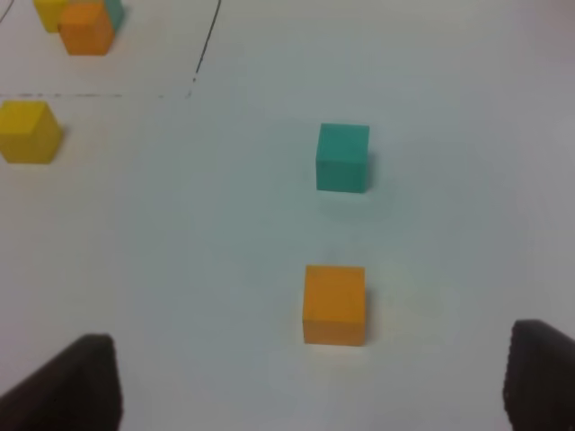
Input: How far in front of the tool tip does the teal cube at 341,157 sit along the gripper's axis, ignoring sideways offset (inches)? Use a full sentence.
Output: Along the tool axis, the teal cube at 341,157 sits beyond the tool tip by 12.4 in.
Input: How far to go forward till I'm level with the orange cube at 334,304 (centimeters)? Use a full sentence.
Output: The gripper's remaining advance to be level with the orange cube at 334,304 is 20.4 cm.
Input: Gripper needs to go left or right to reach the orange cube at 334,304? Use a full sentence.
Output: Horizontally, the orange cube at 334,304 is offset from the gripper to the right.
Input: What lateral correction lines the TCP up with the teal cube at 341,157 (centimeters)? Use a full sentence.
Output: With respect to the gripper tips, the lateral displacement of the teal cube at 341,157 is 4.8 cm to the right.
